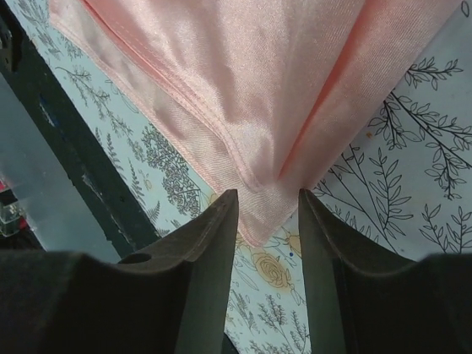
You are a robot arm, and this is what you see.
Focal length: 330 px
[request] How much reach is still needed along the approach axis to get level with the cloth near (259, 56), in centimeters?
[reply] Looks like 4.6 centimeters.
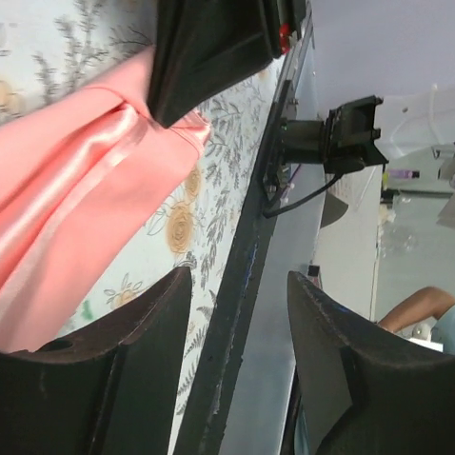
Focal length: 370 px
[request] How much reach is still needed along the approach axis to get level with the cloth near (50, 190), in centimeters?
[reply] Looks like 3.3 centimeters.
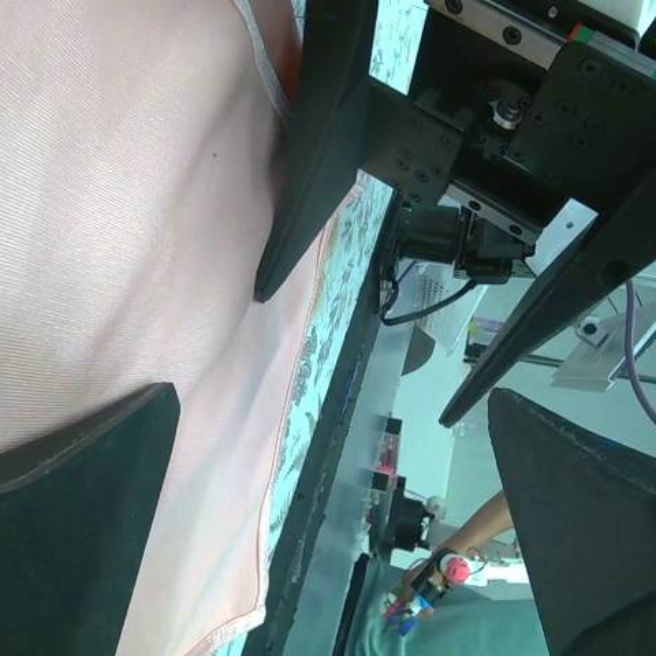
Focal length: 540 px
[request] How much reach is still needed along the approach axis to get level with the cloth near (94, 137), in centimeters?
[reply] Looks like 2.2 centimeters.
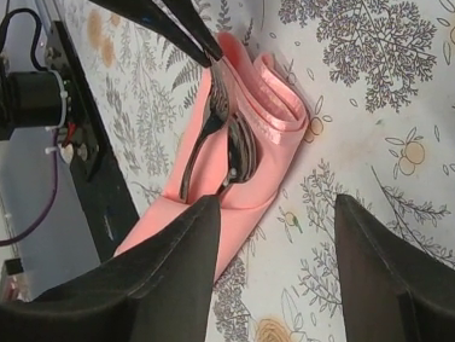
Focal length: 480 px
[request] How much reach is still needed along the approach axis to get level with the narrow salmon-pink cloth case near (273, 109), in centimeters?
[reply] Looks like 9.7 centimeters.
